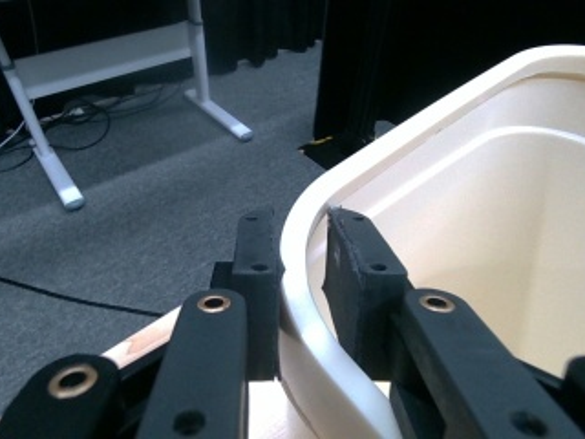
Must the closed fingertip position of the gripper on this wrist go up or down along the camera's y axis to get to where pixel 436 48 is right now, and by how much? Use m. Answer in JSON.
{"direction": "up", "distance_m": 0.537}

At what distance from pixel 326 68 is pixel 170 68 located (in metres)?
0.955

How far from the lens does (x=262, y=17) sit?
82.93 inches

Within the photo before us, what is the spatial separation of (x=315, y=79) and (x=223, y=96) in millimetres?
522

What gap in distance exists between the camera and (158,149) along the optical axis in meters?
1.626

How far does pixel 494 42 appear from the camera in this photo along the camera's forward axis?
1131 mm

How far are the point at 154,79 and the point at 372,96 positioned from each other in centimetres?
115.5

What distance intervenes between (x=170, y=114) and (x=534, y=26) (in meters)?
1.412

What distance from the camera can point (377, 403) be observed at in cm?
7.2

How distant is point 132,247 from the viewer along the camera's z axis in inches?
48.97

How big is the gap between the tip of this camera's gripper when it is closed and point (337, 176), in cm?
2.9

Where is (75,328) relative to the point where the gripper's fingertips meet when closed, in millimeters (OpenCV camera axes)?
(-591, 289, 919)

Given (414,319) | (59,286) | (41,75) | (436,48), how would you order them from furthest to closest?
(41,75) → (436,48) → (59,286) → (414,319)

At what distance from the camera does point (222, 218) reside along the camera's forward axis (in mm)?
1368

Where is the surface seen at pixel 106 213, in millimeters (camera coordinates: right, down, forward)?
(-652, -22, 1343)

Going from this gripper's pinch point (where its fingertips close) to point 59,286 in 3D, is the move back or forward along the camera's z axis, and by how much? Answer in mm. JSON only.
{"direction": "forward", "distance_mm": 1005}

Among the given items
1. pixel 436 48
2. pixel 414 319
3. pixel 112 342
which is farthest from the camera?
pixel 436 48

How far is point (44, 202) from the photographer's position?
1357 mm

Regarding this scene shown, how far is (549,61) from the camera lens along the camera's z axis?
18.6 cm

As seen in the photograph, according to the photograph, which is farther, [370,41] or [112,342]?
[370,41]

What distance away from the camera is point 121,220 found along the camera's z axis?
1326 millimetres

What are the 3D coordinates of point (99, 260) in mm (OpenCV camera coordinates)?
(-605, 129, 1198)

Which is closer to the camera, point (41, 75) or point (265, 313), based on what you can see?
point (265, 313)

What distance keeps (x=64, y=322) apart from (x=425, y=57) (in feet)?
4.414

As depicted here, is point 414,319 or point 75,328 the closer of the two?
point 414,319

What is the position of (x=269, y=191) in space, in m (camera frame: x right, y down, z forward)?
(-0.089, -0.106, 1.490)

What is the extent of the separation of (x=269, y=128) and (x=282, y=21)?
0.835m
